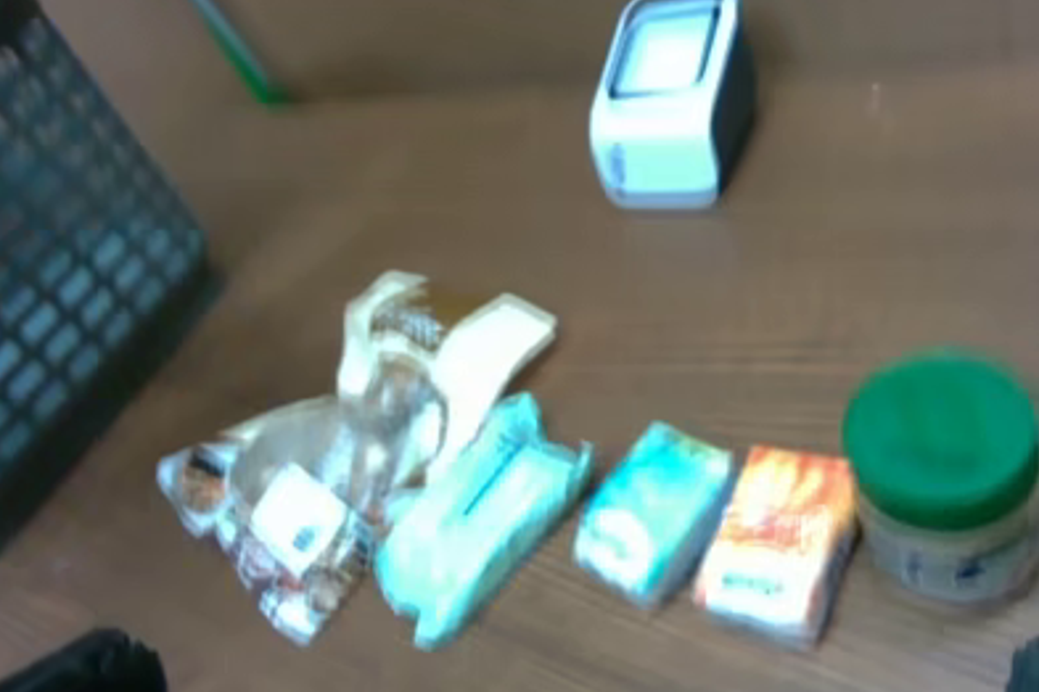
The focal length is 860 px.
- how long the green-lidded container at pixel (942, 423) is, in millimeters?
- That's around 95mm.
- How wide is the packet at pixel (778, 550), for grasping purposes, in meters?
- About 0.053m.
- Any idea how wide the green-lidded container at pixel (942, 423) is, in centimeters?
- Close to 5.7cm.
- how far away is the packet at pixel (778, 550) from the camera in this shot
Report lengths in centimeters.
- That's 35.2cm.
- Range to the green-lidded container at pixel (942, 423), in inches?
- Roughly 11.6in.
